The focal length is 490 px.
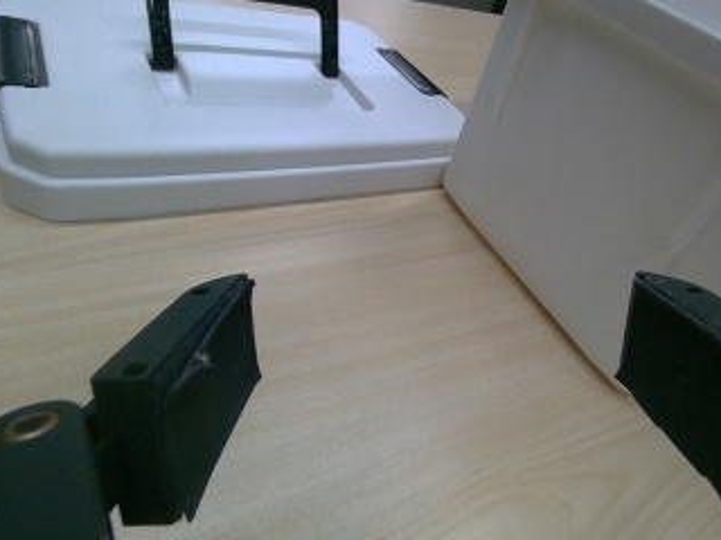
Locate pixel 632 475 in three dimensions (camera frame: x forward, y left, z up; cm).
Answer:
(18.1, -10.5, -8.0)

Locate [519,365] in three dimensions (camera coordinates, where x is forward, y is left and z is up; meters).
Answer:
(0.209, -0.069, -0.042)

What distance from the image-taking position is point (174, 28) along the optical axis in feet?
0.971

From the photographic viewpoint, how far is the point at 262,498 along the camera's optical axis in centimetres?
14.9

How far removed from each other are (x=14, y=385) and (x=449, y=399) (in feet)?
0.476

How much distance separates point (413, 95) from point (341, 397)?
20.9 centimetres

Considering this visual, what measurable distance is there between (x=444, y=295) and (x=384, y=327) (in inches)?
1.54

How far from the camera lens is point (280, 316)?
19.9 cm

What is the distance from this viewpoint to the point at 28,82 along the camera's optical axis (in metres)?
0.224

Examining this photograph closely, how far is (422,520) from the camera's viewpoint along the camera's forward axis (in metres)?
0.154

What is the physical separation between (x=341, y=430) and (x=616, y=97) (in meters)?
0.162

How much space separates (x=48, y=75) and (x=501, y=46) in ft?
0.688

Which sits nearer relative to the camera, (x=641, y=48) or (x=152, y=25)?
(x=641, y=48)

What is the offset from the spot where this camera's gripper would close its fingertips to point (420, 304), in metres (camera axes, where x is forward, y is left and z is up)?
(0.108, -0.010, -0.008)

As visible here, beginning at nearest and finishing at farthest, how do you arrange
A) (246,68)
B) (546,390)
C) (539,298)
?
1. (546,390)
2. (539,298)
3. (246,68)

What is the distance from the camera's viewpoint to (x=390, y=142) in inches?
10.34

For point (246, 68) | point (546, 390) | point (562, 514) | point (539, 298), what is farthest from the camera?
point (246, 68)

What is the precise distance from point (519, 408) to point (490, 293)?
0.205ft

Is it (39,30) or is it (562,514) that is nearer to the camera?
(562,514)

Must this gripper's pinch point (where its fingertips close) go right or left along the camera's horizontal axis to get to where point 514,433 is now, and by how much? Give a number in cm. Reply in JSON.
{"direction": "right", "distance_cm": 4.2}

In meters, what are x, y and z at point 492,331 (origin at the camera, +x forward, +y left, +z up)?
(0.219, -0.060, -0.028)

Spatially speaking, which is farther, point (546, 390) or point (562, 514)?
point (546, 390)

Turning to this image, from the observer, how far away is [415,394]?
0.187 meters

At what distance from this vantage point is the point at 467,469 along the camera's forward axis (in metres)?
0.169

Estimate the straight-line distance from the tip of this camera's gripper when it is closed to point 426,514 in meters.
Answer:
0.083

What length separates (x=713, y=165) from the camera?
6.19 inches

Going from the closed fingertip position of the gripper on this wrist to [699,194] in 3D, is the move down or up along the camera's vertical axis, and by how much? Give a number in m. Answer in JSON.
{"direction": "up", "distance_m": 0.034}
